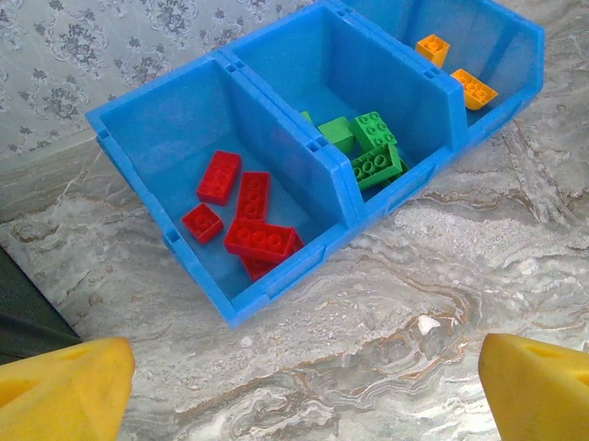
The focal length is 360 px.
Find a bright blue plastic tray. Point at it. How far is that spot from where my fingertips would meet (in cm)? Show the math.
Where the fingertips would meet: at (304, 356), depth ≈ 9.3 cm
Bright blue plastic tray: at (332, 62), depth ≈ 46.3 cm
Forward = object depth − fingertip depth = 46.3 − 9.3 = 37.0 cm
Right of the fingertips ≈ 4.2 cm
Down from the fingertips ≈ -24.0 cm
Total distance = √(forward² + right² + down²) = √(37.0² + 4.2² + (-24.0)²) = 44.3 cm
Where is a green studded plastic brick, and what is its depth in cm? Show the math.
Location: (369, 129)
Edge pixels: (358, 141), (386, 125)
Size in pixels = √((386 − 358)² + (141 − 125)²) = 32 px
True size ≈ 3.7 cm
Depth = focal length × true size / size in pixels = 360 × 3.7 / 32 = 41.6 cm
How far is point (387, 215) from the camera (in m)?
0.418
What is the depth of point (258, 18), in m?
0.506
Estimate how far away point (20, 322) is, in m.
0.262
